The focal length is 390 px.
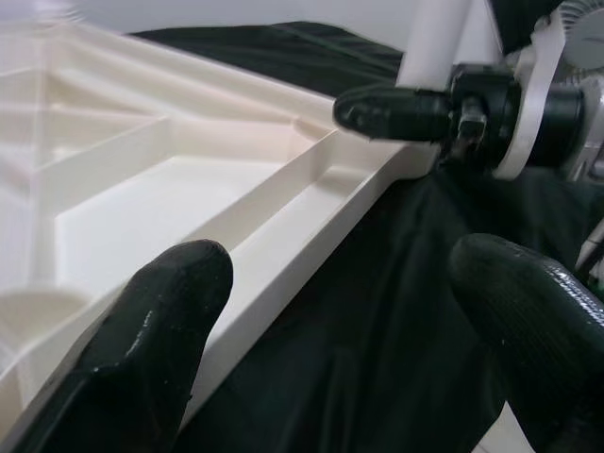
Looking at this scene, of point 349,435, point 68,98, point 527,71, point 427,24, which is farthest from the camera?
point 68,98

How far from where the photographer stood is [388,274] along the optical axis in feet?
0.670

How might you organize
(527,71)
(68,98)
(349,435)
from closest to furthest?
1. (349,435)
2. (527,71)
3. (68,98)

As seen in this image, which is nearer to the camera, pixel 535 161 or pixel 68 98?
pixel 535 161

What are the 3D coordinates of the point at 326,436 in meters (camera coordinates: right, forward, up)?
(0.008, 0.140, -0.078)

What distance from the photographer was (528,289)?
7.0cm

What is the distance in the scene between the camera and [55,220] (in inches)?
7.61

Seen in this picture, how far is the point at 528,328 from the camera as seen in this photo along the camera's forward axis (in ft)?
0.227

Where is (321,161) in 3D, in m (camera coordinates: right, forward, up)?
(0.011, 0.243, 0.039)

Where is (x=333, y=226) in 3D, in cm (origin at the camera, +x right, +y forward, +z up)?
(1.5, 19.5, -0.1)

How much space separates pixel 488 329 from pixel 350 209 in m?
0.132

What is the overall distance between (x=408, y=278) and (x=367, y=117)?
3.49 inches

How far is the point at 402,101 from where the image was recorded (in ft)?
0.664

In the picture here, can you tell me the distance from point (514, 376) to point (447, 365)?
105 millimetres

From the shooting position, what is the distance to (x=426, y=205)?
25.4 cm

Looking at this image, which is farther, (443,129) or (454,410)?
(443,129)

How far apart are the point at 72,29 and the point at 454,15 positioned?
1.128 feet

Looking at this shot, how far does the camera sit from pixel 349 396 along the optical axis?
0.152 meters

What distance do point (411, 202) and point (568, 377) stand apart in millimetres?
200

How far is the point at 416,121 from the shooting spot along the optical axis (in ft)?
0.666

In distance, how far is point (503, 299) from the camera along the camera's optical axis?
7.6 centimetres

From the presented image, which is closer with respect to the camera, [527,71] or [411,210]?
[527,71]

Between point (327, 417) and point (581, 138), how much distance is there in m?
0.175
